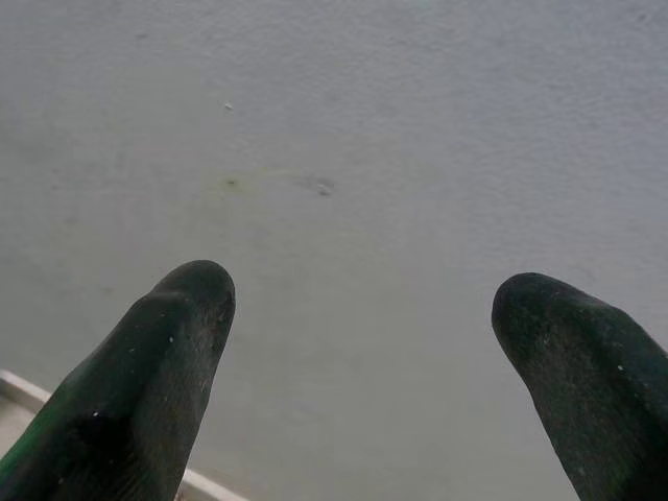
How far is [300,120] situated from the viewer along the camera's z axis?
0.738ft

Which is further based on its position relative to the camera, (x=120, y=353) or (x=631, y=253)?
(x=631, y=253)

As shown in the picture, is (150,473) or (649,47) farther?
(649,47)

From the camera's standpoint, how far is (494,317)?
10.3 centimetres

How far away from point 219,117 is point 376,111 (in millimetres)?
87

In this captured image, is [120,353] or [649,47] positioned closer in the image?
[120,353]

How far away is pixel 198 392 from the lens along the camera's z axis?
0.264 ft

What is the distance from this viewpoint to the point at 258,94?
0.729 ft

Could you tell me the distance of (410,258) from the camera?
10.03 inches

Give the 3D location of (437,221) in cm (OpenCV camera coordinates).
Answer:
(5.6, -1.5, 23.8)

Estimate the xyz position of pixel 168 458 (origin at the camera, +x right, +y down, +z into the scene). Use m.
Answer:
(-0.027, 0.034, 0.068)

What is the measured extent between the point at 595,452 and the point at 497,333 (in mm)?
37

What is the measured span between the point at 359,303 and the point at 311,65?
149 mm

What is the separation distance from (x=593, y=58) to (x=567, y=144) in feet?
0.124

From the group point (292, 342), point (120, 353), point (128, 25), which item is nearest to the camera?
point (120, 353)

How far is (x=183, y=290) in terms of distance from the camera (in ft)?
0.268

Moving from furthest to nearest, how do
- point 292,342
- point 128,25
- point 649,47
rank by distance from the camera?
point 292,342
point 128,25
point 649,47

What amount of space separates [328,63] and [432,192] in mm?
85

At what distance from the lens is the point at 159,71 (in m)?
0.228

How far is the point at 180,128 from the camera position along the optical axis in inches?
9.60

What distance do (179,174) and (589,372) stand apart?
9.72 inches

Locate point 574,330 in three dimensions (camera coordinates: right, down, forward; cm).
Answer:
(4.1, 1.4, 7.3)

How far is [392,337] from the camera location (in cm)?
29.1
